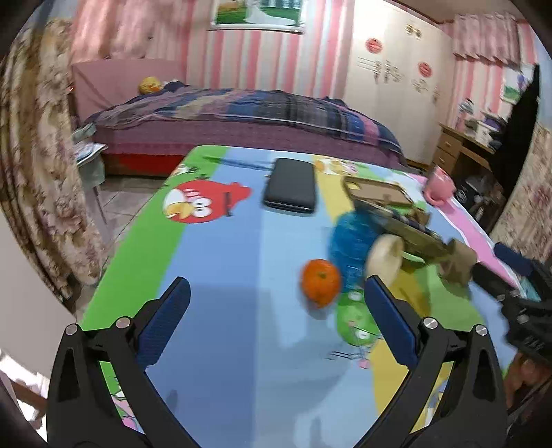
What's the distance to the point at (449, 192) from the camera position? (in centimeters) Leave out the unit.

37.7

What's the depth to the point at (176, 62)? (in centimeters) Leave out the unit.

220.3

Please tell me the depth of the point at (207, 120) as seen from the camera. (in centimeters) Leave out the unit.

102.0

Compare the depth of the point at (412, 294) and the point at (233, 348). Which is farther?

point at (412, 294)

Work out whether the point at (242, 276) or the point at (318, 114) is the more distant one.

point at (318, 114)

